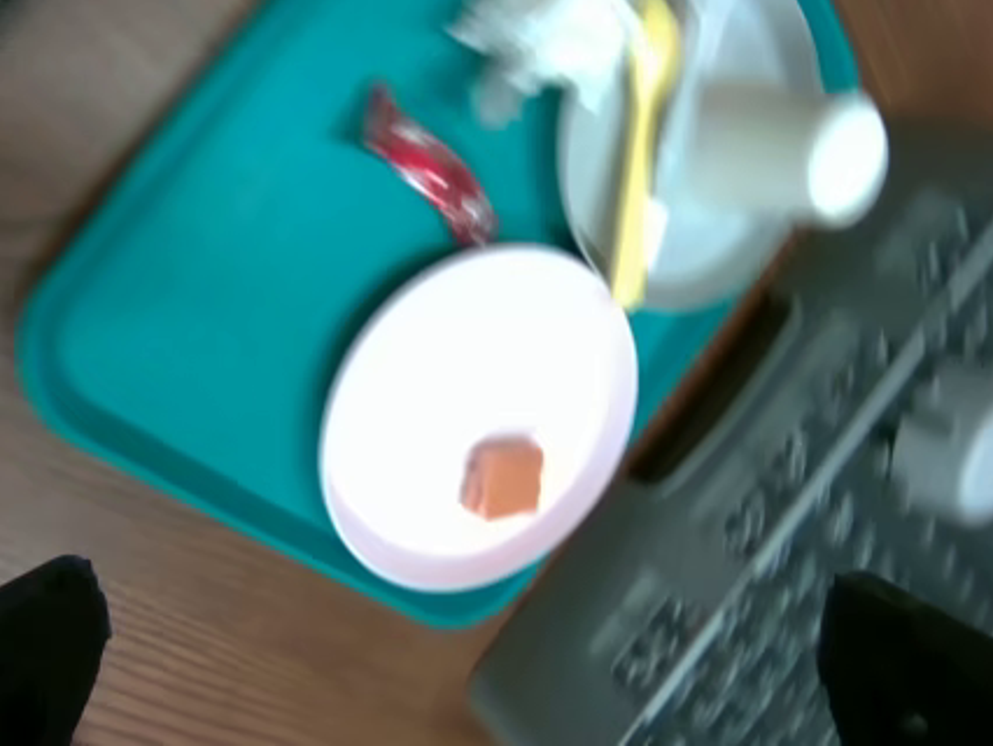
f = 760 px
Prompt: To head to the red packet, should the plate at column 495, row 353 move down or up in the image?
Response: up

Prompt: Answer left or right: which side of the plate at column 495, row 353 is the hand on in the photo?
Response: left

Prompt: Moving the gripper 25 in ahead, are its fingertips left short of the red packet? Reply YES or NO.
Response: NO

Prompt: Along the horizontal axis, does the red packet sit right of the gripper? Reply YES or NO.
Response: NO

